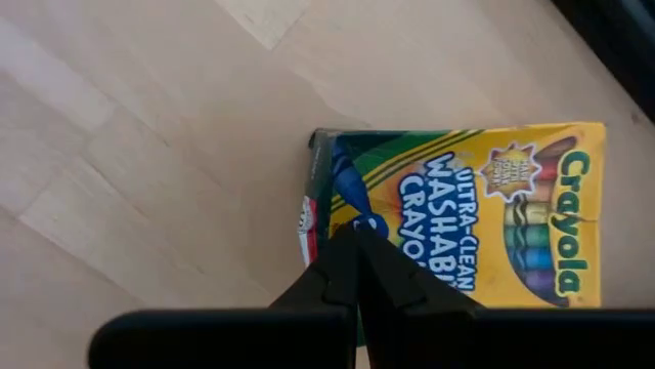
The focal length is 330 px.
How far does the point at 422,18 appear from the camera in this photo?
4.97 inches

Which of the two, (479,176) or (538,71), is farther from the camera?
(538,71)

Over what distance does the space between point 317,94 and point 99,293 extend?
9.8 cm

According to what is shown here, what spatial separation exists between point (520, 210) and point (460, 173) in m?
0.024

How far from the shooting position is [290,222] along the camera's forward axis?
0.119 meters

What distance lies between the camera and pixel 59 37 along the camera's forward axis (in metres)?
0.101

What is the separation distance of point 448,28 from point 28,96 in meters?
0.145

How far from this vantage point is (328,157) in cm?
10.5

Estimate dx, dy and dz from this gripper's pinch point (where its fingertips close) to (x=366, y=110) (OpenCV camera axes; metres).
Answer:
(0.004, -0.046, 0.014)

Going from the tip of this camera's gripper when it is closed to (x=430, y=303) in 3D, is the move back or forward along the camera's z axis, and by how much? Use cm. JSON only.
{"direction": "back", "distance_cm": 5.0}

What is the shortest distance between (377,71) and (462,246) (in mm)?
69

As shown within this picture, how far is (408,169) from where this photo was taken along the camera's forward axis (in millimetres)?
106

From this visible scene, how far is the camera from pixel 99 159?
4.13 inches

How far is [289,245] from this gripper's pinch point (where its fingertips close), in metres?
0.026

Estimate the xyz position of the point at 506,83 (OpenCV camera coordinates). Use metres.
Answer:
(0.074, -0.041, 0.136)

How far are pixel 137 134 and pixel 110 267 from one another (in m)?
0.044

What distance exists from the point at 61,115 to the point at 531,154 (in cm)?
14.9

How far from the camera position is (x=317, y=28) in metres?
0.118

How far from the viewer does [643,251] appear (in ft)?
0.515

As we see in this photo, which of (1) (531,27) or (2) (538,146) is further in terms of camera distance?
(1) (531,27)

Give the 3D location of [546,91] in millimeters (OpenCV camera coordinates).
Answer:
(93, -39, 140)

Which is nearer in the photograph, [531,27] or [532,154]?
[532,154]

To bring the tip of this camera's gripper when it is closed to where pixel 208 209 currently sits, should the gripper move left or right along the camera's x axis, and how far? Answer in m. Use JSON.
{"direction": "left", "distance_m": 0.051}

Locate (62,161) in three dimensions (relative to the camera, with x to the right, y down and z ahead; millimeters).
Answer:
(-82, -7, 103)

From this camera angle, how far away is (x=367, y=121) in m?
0.124
